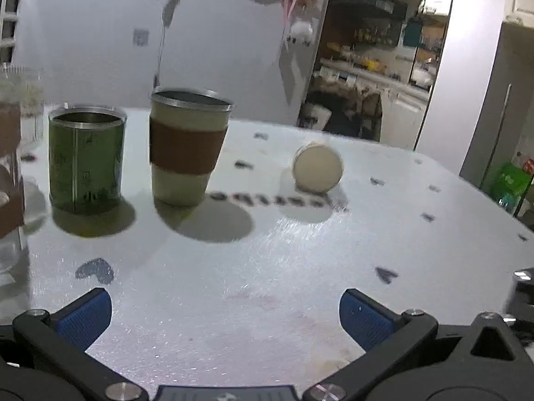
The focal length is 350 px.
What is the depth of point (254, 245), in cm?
30.9
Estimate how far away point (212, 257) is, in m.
0.282
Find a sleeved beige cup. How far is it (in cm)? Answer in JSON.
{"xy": [188, 122], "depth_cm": 29.9}
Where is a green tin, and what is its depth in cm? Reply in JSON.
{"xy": [85, 134], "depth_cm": 26.7}
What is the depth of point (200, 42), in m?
1.152
